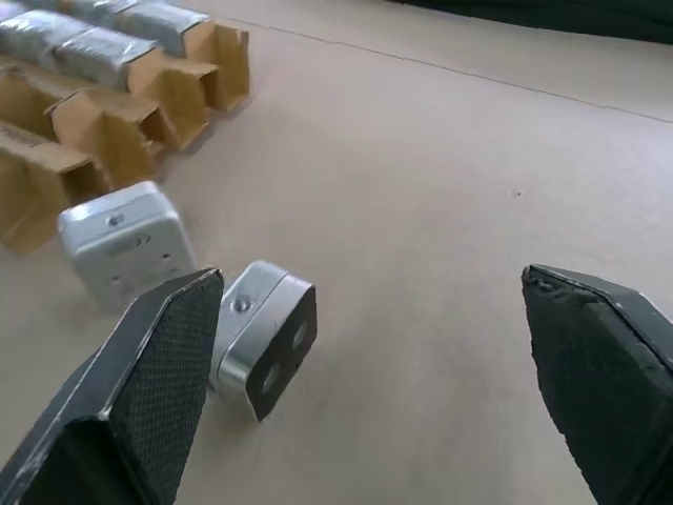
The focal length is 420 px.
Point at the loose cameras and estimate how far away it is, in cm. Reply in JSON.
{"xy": [263, 337], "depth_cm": 12.4}
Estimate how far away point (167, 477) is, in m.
0.067
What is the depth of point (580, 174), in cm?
22.9
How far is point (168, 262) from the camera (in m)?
0.166
